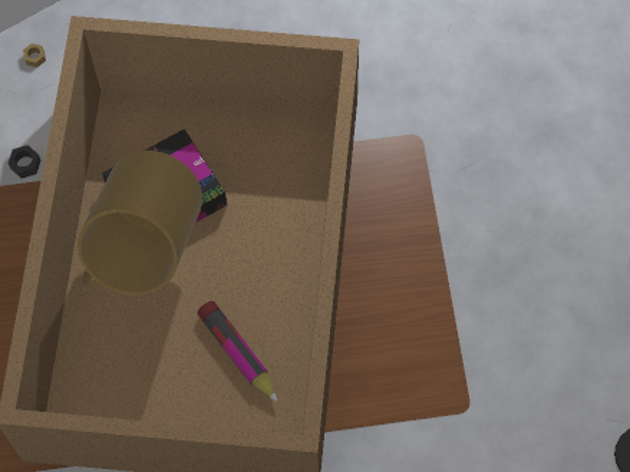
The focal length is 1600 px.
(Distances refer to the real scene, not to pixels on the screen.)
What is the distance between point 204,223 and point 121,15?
0.794 ft

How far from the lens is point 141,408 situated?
1418mm

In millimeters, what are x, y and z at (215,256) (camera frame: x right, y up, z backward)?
(-91, -18, -1473)

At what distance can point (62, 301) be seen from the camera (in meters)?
1.447

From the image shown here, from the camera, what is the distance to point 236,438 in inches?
50.62

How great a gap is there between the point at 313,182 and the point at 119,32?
22.9 centimetres

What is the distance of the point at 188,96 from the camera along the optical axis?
1.534m

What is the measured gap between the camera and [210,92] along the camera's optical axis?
4.991ft

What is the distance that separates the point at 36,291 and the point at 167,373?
6.17 inches

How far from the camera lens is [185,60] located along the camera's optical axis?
1468mm

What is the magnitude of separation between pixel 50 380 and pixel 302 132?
1.088 feet

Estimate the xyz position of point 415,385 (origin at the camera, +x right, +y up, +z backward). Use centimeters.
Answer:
(9.0, -13.3, -142.6)

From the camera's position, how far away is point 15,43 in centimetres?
156.5

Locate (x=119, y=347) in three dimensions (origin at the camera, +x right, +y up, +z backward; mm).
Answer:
(-175, -101, -1440)

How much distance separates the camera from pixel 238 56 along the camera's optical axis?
1.450 metres

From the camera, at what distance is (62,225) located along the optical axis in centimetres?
141.7
